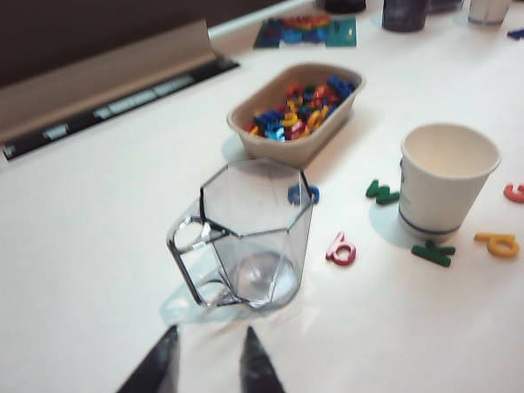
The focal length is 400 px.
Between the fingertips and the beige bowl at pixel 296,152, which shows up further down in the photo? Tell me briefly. The fingertips are further down in the photo.
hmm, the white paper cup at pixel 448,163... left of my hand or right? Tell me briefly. right
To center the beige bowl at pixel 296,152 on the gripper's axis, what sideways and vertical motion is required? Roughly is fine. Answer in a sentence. To line the gripper up with the beige bowl at pixel 296,152 in its own frame, it should move 56mm to the right and 99mm down.
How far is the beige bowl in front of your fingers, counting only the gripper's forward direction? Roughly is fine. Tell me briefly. The beige bowl: 324mm.
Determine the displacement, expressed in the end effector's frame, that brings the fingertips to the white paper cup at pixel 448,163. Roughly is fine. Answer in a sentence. The gripper should go 185mm to the right, 80mm down and 260mm forward.
